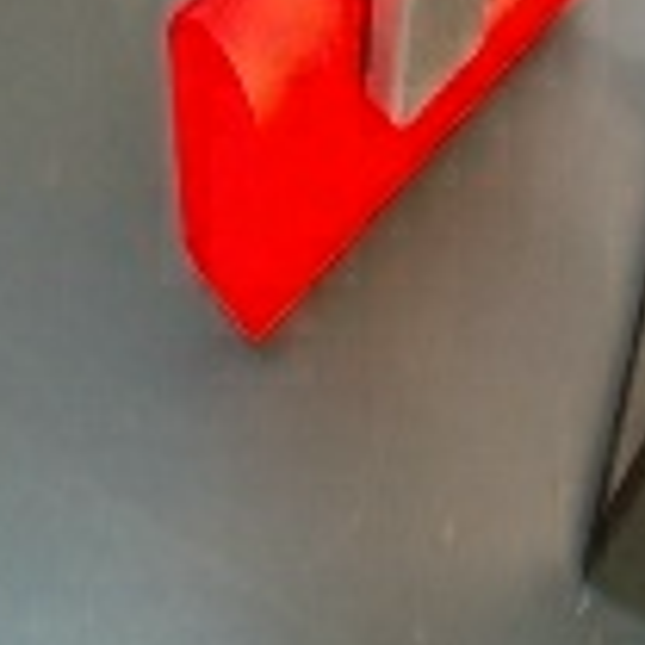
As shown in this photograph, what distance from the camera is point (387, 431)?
0.552 ft

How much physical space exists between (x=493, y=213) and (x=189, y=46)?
72mm

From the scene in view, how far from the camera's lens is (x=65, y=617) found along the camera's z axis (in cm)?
15.3

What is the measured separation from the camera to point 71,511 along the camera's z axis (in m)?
0.16

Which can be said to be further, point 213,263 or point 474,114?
point 474,114

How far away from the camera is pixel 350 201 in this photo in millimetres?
170

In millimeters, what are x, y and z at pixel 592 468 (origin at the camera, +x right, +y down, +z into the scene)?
(45, 18, 168)

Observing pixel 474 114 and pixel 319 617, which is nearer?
pixel 319 617

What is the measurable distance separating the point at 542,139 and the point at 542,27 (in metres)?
0.02

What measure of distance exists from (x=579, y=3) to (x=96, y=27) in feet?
0.34

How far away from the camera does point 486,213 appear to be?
0.19 meters

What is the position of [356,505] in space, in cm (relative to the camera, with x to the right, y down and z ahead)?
(0.5, 2.2, 16.3)

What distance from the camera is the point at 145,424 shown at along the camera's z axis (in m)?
0.17

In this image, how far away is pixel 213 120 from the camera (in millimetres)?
146

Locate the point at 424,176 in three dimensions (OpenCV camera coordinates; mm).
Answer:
(20, -22, 190)

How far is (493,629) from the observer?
0.513 feet

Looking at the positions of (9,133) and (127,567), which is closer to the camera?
(127,567)

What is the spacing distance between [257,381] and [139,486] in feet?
0.08

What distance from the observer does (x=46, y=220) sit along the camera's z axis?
0.595 feet

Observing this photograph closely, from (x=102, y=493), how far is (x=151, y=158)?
52 mm

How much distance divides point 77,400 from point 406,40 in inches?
2.90
